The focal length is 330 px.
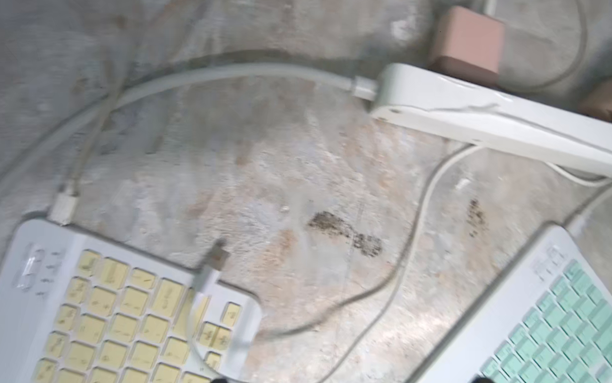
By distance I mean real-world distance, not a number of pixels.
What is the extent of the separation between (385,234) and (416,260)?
0.03 m

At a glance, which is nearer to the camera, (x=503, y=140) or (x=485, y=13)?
(x=503, y=140)

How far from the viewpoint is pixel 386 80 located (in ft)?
0.67

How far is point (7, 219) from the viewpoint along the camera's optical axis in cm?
22.2

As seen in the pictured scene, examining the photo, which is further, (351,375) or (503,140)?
(351,375)

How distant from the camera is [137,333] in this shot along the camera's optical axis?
0.747ft

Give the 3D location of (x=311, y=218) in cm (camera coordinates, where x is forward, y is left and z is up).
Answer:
(23.1, -0.5, -1.8)

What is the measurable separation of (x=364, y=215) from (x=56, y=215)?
0.19 metres

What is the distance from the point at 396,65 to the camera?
19.9 cm

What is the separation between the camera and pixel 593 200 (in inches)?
9.59

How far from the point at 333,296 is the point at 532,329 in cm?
16.4

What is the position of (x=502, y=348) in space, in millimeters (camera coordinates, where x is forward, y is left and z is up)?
(240, -154, -115)

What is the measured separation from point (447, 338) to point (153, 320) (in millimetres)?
208

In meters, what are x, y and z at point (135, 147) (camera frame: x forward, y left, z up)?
(0.224, 0.103, 0.024)

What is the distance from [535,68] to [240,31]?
0.22 meters

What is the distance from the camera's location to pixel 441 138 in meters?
0.23

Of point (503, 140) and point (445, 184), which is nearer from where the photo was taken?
point (503, 140)

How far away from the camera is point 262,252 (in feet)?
0.75

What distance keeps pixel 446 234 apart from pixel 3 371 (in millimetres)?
298

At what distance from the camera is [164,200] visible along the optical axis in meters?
0.23

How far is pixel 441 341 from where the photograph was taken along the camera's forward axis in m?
0.24
